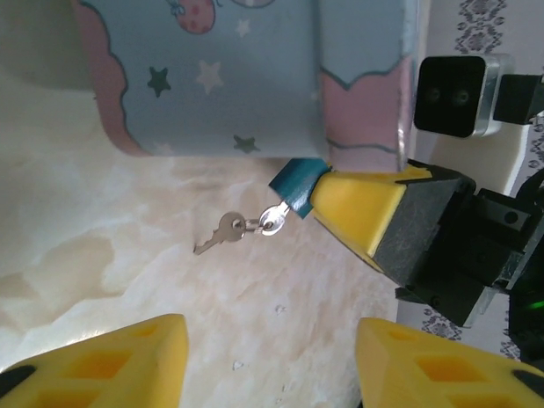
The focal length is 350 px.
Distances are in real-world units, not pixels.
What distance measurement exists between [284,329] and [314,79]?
222mm

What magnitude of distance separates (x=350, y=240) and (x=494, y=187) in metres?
0.09

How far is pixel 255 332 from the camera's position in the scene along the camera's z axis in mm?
224

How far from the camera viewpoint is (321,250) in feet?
0.99

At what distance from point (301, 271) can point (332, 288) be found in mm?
78

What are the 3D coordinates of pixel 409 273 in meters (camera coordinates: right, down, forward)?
(0.068, 0.034, 0.171)

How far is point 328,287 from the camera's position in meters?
0.32

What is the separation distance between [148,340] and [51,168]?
69 millimetres

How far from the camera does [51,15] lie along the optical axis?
0.10 meters

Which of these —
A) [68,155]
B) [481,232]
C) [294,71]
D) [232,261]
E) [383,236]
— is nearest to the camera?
[294,71]

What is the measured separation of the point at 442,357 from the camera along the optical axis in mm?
71

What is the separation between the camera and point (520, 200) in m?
0.17

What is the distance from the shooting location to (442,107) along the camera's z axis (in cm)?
18.8

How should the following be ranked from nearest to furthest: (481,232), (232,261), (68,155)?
(68,155), (481,232), (232,261)

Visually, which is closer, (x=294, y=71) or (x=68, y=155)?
(x=294, y=71)

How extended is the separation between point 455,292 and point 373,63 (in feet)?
0.46

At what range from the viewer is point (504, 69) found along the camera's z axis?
6.44 inches

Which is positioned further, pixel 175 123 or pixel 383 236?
pixel 383 236

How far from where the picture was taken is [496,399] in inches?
2.31

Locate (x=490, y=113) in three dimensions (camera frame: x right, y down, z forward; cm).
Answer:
(10.9, -4.5, 17.2)

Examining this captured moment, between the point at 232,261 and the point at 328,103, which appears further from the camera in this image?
the point at 232,261

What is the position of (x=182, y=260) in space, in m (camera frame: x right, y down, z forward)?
(-0.042, 0.027, 0.163)

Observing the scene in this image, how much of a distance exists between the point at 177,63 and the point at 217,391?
7.25 inches
